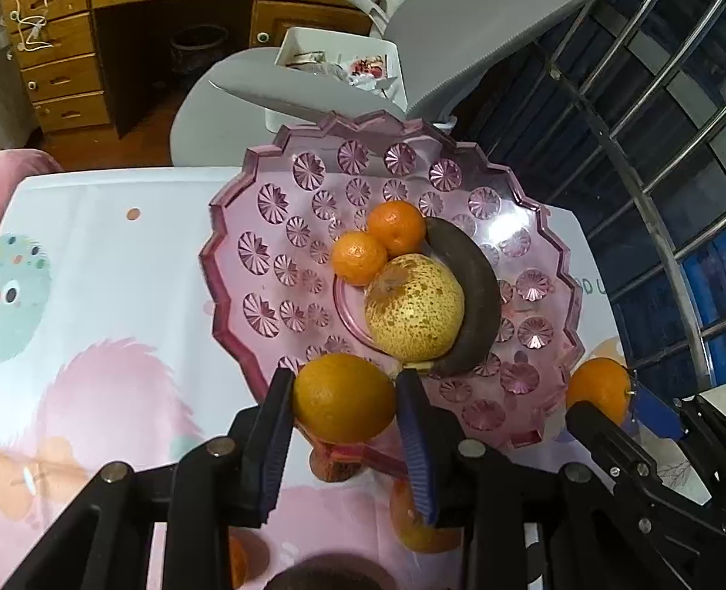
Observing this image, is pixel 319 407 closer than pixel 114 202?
Yes

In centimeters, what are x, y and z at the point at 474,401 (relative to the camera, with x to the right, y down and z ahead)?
(7.4, 7.0, 22.5)

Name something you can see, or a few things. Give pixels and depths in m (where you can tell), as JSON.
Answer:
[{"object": "grey office chair", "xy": [488, 8], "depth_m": 0.366}, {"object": "yellow-orange citrus", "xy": [342, 395], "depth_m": 0.101}, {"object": "dark banana", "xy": [471, 302]}, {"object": "yellow pear", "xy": [413, 314], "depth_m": 0.212}, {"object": "pink glass fruit bowl", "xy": [284, 238]}]

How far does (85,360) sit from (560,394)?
1.070 ft

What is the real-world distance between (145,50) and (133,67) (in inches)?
4.46

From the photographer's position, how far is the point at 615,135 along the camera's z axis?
452 millimetres

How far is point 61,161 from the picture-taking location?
2.951 ft

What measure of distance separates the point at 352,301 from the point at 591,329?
26.7 centimetres

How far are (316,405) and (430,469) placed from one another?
4.2 cm

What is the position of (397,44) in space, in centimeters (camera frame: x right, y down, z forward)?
(8.1, -52.8, 63.2)

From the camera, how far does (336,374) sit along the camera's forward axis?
10.3 cm

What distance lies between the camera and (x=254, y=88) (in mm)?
319

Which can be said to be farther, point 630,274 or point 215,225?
point 630,274

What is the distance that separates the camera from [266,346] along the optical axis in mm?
190

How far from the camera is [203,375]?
0.221m

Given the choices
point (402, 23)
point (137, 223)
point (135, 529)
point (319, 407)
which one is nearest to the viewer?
point (135, 529)

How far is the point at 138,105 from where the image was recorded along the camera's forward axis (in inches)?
42.01

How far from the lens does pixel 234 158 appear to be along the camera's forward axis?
0.541 meters
